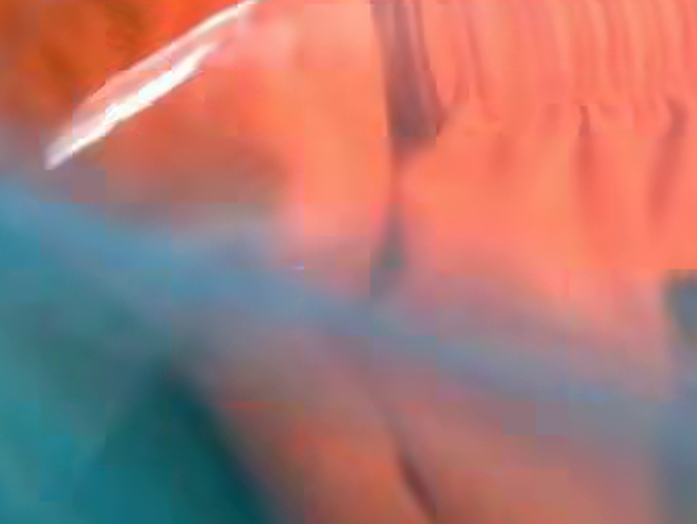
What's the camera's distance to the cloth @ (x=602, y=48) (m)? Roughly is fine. Roughly 0.11 m.
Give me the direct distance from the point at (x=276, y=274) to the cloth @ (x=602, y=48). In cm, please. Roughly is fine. Roughly 6 cm.
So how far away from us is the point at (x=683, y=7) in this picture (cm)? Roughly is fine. Roughly 11 cm.
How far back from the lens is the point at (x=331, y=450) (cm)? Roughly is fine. Roughly 6 cm.
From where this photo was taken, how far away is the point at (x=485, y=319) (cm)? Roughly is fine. Roughly 8 cm.
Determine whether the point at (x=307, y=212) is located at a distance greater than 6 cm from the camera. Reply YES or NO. YES.
